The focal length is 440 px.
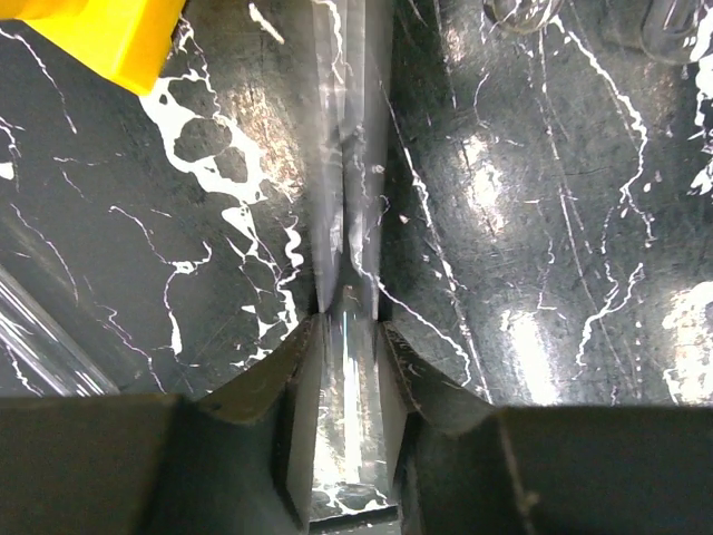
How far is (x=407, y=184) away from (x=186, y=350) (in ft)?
0.334

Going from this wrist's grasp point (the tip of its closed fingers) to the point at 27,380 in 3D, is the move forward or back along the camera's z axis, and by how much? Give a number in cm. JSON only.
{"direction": "forward", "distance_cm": 2.5}

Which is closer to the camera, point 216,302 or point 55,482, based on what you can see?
point 55,482

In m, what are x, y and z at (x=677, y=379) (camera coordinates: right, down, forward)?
(0.117, 0.039, 0.157)

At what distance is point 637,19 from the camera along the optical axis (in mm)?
101

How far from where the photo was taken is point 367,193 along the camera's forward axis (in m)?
0.127

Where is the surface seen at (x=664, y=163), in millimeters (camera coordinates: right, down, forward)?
(84, -30, 118)

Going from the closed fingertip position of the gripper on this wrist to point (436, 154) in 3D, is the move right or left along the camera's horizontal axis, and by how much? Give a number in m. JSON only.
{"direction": "right", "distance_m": 0.024}

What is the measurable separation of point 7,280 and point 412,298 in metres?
0.139

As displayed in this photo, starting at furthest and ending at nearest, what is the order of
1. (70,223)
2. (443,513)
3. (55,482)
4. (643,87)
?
(70,223) > (643,87) > (443,513) > (55,482)

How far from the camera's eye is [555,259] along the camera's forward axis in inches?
5.30

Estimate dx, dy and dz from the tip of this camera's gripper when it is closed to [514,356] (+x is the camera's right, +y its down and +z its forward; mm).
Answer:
(58, 11, 6)

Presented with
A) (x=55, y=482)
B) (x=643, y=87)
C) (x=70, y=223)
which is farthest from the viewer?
(x=70, y=223)

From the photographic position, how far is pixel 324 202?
0.129 metres

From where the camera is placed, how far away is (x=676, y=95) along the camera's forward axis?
0.109 m

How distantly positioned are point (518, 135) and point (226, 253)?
0.307 ft

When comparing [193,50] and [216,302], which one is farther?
[216,302]

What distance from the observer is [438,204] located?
127mm

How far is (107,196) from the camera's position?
0.430 ft

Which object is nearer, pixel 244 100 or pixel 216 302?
pixel 244 100

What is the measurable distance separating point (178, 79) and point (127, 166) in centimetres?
3.1

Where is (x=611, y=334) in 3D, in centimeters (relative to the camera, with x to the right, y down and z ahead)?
(8.7, 2.2, 14.8)

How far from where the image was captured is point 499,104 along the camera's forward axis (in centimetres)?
11.2

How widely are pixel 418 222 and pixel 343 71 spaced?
0.047 meters

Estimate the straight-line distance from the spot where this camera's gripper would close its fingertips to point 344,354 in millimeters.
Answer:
15

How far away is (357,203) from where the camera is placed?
12.8 cm

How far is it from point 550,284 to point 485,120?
58 millimetres
